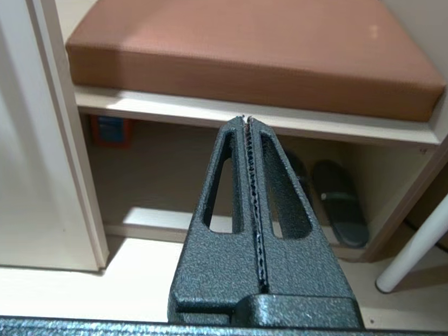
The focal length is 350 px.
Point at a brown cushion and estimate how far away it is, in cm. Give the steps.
Position in the image: (189, 34)
Edges: (81, 22), (428, 60)
Span in pixels = √((428 - 81)² + (60 - 22)²) = 349 px
Real span ≈ 65.7 cm
Depth = focal length × real span / span in pixels = 350 × 65.7 / 349 = 65.9 cm
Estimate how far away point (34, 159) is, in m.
0.572
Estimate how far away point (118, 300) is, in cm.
78.7
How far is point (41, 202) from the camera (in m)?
0.648
